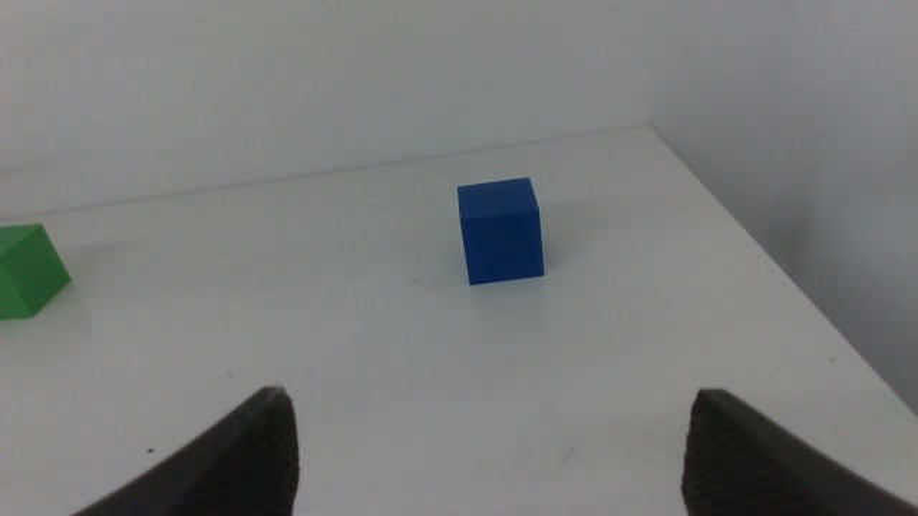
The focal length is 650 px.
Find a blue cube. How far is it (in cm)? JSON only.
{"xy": [498, 207], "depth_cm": 41.8}
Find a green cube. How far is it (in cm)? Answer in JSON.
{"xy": [33, 273], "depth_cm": 47.2}
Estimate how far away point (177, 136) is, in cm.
61.8
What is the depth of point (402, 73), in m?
0.597
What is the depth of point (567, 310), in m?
0.400
